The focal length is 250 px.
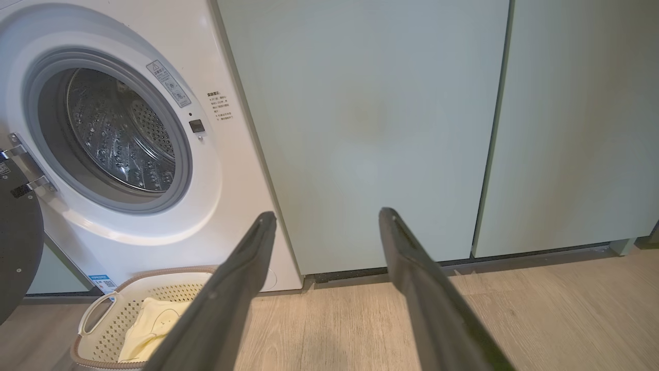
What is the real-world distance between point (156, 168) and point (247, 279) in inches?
22.88

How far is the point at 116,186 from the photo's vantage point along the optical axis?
0.57m

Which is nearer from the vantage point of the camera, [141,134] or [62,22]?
[62,22]

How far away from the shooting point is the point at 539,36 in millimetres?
361

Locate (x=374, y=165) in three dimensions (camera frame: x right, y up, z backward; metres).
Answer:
(0.087, 0.036, -0.473)

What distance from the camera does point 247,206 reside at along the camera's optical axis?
0.53 m

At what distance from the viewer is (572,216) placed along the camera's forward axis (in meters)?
0.53

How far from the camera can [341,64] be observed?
0.39 m

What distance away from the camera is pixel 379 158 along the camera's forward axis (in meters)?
0.47

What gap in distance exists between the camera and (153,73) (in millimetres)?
411

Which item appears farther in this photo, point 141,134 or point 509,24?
point 141,134

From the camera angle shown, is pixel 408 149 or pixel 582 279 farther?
pixel 582 279

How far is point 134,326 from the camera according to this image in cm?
55.1

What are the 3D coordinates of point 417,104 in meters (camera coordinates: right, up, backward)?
(0.149, 0.133, -0.415)

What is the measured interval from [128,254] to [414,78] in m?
0.75

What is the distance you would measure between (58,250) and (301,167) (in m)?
0.71

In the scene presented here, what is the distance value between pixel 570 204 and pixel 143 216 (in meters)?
0.94

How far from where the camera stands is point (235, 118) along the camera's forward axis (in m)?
0.43

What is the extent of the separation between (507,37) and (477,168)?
0.22m

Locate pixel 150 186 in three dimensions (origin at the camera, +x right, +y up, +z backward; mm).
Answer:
(-402, -4, -562)

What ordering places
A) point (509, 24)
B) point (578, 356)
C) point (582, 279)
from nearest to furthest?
point (509, 24) → point (578, 356) → point (582, 279)

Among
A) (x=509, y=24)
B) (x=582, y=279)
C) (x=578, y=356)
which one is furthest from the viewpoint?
(x=582, y=279)

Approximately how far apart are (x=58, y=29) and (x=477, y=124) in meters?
0.71
